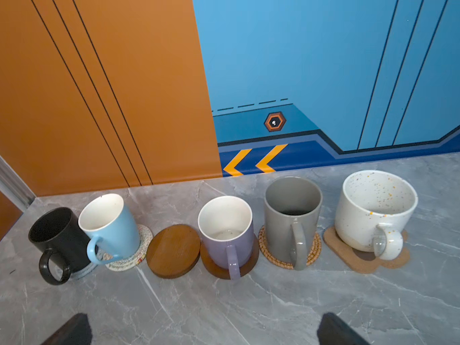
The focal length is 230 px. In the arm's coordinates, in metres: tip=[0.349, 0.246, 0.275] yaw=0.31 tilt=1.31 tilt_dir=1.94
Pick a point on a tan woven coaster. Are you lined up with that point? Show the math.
Tan woven coaster: at (283, 265)
Going straight down, the gripper lands: below the picture
Gap right in the picture ≈ 0.079 m
Gap up in the picture ≈ 0.170 m
Picture right, in the arm's axes = (cos(yaw), sin(yaw)) = (cos(0.31), sin(0.31)) = (0.952, 0.305)
Picture up, in the arm's axes = (-sin(yaw), cos(yaw)) = (-0.305, 0.952)
Move = gap right × picture right + gap up × picture up = 0.079 × (0.952, 0.305) + 0.170 × (-0.305, 0.952) = (0.023, 0.186) m
Target = tip + move = (0.349, 0.246) + (0.023, 0.186) = (0.372, 0.432) m
Length of the move = √(0.023² + 0.186²) = 0.187 m
Lined up (within 0.02 m)? 0.187 ≥ 0.02, so no
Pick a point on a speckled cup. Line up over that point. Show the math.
Speckled cup: at (377, 202)
Going straight down, the gripper lands: below the picture
Gap right in the picture ≈ 0.249 m
Gap up in the picture ≈ 0.234 m
Picture right, in the arm's axes = (cos(yaw), sin(yaw)) = (cos(0.31), sin(0.31)) = (0.952, 0.305)
Picture up, in the arm's axes = (-sin(yaw), cos(yaw)) = (-0.305, 0.952)
Move = gap right × picture right + gap up × picture up = 0.249 × (0.952, 0.305) + 0.234 × (-0.305, 0.952) = (0.166, 0.299) m
Target = tip + move = (0.349, 0.246) + (0.166, 0.299) = (0.515, 0.545) m
Length of the move = √(0.166² + 0.299²) = 0.342 m
Already lined up (within 0.02 m)? 0.342 ≥ 0.02, so no
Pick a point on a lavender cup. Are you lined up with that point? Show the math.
Lavender cup: at (225, 219)
Going straight down, the gripper lands: below the picture
Gap right in the picture ≈ -0.006 m
Gap up in the picture ≈ 0.230 m
Picture right, in the arm's axes = (cos(yaw), sin(yaw)) = (cos(0.31), sin(0.31)) = (0.952, 0.305)
Picture up, in the arm's axes = (-sin(yaw), cos(yaw)) = (-0.305, 0.952)
Move = gap right × picture right + gap up × picture up = -0.006 × (0.952, 0.305) + 0.230 × (-0.305, 0.952) = (-0.076, 0.217) m
Target = tip + move = (0.349, 0.246) + (-0.076, 0.217) = (0.273, 0.463) m
Length of the move = √((-0.076)² + 0.217²) = 0.230 m
Lined up (within 0.02 m)? 0.230 ≥ 0.02, so no
